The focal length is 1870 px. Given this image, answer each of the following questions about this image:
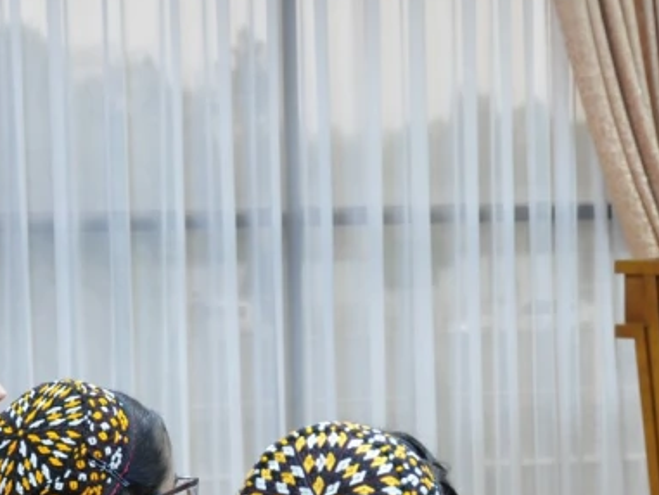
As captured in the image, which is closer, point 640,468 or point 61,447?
point 61,447

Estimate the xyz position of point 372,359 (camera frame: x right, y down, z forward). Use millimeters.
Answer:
(145, 374, 6266)

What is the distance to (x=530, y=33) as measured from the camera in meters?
6.39

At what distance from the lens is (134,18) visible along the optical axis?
240 inches

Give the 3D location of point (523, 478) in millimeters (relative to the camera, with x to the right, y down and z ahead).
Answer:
(669, 797, 6423)

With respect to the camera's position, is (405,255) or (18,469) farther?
(405,255)

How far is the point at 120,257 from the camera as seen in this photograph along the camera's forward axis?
19.9 feet

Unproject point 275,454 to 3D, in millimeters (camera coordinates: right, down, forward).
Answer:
(-42, 160, 1452)

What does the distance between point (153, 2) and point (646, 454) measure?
2.15 meters

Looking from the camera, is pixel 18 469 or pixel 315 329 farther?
pixel 315 329

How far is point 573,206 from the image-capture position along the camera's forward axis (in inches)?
253

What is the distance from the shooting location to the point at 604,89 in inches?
248

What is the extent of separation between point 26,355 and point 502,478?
5.47 ft

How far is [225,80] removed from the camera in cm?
614

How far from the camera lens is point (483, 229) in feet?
21.1

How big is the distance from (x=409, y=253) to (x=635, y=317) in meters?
1.03

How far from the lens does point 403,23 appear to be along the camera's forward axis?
6322 mm

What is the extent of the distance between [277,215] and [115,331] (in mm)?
650

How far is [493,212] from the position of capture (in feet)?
20.9

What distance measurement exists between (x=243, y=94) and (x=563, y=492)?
1.74 m

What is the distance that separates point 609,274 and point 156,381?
161 cm
